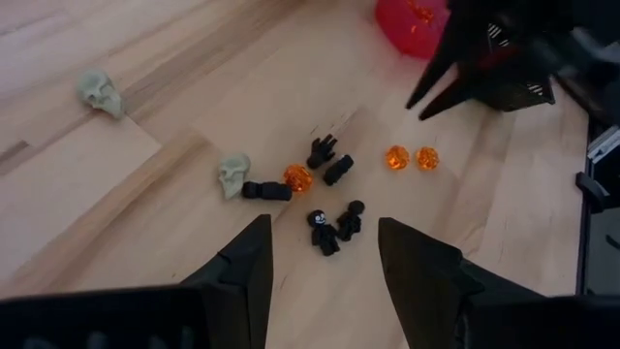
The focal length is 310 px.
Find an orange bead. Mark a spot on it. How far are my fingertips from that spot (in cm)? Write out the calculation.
Where the fingertips would meet: pixel (341, 232), depth ≈ 11.0 cm
Orange bead: pixel (297, 177), depth ≈ 23.9 cm
Ahead = object depth - fingertip depth = 23.9 - 11.0 = 12.9 cm
Right of the fingertips ≈ -2.1 cm
Down from the fingertips ≈ -1.9 cm
Straight-line distance = sqrt(ahead^2 + right^2 + down^2) = sqrt(12.9^2 + (-2.1)^2 + (-1.9)^2) = 13.2 cm
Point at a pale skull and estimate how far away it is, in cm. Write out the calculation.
Location: (98, 92)
Edges: (92, 106), (112, 86)
Span in the image = sqrt((112 - 92)^2 + (106 - 86)^2) = 28 px
Actual span ≈ 1.8 cm
Depth = focal length * actual span / span in the image = 310 * 1.8 / 28 = 19.9 cm
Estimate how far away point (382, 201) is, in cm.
28.4
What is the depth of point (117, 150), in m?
0.201
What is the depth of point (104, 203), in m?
0.189
